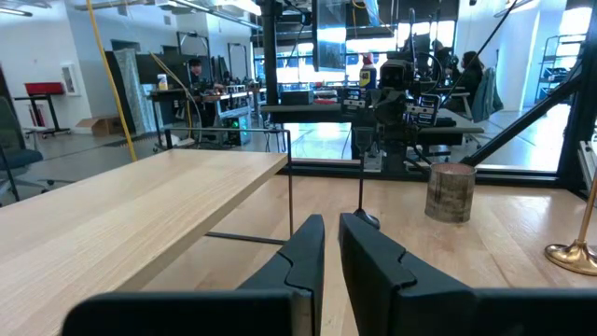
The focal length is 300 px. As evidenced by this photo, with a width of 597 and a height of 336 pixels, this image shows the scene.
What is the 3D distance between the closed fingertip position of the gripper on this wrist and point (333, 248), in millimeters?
360

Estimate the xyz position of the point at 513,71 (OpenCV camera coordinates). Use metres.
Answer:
(2.987, -1.402, 4.197)

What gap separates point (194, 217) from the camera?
0.234m

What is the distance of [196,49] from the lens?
4475mm

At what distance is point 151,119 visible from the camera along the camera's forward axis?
14.556ft

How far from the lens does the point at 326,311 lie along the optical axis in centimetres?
33.2

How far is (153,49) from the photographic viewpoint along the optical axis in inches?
174.49

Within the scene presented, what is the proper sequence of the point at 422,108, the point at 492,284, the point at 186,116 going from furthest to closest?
the point at 186,116 → the point at 422,108 → the point at 492,284

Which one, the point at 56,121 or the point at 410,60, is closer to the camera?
the point at 410,60

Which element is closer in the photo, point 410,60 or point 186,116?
point 410,60

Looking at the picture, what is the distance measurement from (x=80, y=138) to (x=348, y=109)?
17.869 ft

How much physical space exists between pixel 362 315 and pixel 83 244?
0.200 m

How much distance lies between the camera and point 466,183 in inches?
19.52

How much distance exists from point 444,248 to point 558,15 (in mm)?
5097

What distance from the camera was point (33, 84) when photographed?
171.06 inches

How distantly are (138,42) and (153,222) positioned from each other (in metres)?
5.082

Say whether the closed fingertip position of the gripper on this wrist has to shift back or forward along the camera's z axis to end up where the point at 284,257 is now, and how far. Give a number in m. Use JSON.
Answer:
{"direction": "back", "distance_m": 0.038}

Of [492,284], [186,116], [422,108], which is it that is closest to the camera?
[492,284]

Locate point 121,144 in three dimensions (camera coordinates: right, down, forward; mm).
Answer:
(-2705, -409, 4531)

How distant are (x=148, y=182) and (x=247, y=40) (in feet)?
15.669

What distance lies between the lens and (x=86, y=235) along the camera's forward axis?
0.689 ft

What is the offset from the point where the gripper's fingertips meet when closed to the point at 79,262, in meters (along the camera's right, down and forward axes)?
(-0.141, 0.035, 0.067)

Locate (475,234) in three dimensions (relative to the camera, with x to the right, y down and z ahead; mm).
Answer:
(278, 101, 479)

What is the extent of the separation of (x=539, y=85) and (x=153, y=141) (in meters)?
5.590

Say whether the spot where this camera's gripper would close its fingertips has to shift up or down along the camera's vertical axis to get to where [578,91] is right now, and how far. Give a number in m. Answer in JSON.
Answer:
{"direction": "up", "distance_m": 0.178}

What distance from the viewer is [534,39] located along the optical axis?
13.025ft
